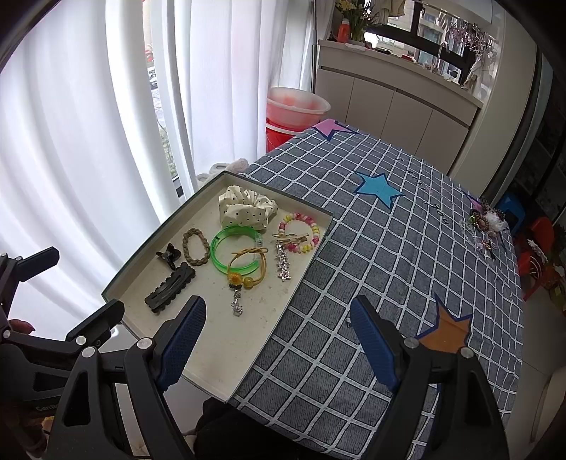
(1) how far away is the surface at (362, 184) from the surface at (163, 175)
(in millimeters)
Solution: Estimated: 610 millimeters.
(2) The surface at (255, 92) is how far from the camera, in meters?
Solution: I'd estimate 0.821 meters.
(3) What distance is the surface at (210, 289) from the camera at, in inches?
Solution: 10.5 inches from the camera.
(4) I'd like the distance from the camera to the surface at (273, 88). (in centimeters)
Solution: Roughly 107.9 centimeters.
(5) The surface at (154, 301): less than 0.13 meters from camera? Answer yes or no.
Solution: no
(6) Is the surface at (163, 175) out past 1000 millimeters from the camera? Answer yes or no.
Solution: no
